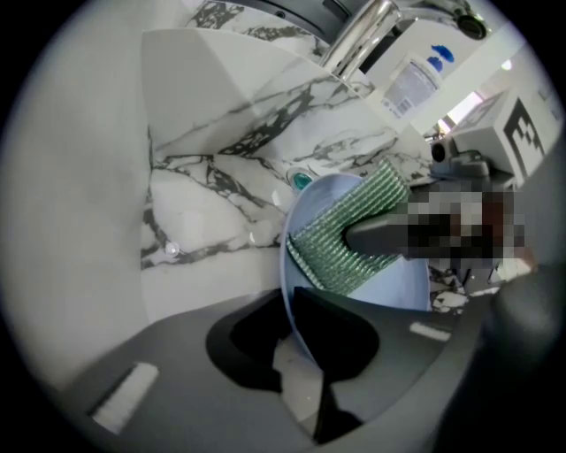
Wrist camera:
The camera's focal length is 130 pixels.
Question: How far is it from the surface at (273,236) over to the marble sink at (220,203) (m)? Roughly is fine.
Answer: 0.06

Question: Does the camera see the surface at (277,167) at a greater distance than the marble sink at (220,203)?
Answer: Yes

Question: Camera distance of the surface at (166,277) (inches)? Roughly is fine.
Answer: 3

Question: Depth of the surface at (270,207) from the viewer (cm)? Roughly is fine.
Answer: 15

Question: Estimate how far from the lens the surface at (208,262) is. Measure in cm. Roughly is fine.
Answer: 10

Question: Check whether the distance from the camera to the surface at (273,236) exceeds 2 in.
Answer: Yes

